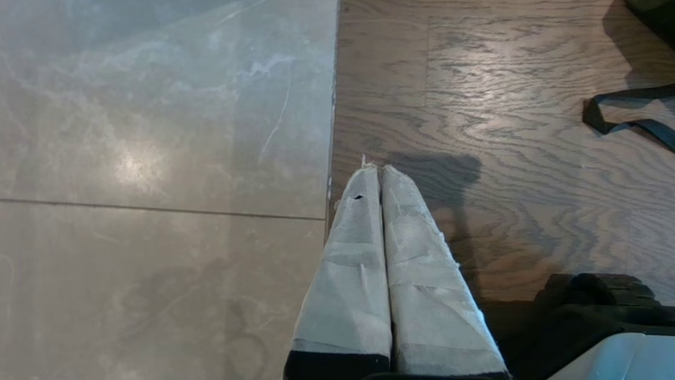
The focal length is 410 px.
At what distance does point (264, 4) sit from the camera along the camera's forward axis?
58.5cm

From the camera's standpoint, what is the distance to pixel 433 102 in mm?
579

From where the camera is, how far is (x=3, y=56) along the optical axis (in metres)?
0.607

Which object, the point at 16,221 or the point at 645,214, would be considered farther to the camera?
the point at 16,221

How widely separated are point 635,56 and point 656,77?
0.135ft

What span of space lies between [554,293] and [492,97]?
11.80 inches

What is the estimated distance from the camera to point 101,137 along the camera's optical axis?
59.8 centimetres

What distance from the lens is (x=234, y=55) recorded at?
0.587 m

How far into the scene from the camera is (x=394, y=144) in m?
0.583

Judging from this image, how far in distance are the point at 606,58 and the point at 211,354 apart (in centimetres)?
71.8

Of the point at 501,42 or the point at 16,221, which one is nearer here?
the point at 501,42

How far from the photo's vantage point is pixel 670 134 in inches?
22.21

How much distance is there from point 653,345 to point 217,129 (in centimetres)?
55.6

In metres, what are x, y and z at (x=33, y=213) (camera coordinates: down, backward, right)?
(0.036, -0.612, -0.460)

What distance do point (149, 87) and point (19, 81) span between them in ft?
0.661

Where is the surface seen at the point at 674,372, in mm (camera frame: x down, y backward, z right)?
(158, -337, 292)

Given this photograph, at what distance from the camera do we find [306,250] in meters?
0.587

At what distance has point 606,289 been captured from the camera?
478mm

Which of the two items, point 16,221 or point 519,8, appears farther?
point 16,221

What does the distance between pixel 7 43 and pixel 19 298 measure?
0.387 m

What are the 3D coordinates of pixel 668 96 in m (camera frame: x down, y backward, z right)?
(-0.133, -0.563, 0.471)
